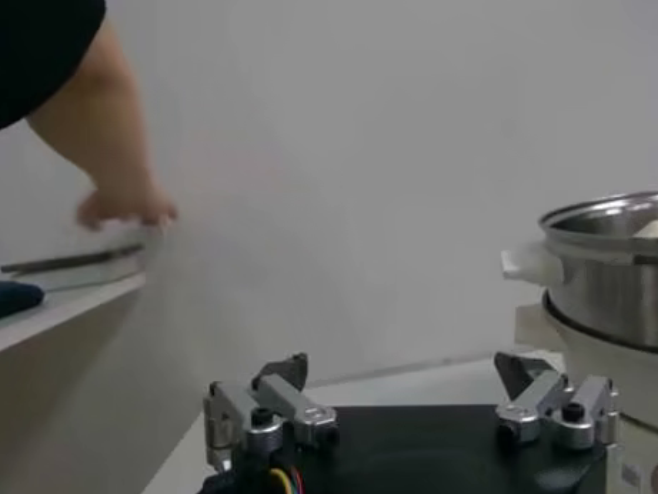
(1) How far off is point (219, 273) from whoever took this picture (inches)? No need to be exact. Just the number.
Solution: 28
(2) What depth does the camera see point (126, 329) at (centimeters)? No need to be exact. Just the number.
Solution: 73
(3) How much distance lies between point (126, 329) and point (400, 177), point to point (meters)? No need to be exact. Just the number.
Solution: 0.46
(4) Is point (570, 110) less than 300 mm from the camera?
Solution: No.
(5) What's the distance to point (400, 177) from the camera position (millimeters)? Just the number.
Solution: 658
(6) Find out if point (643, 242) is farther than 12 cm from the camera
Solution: Yes.
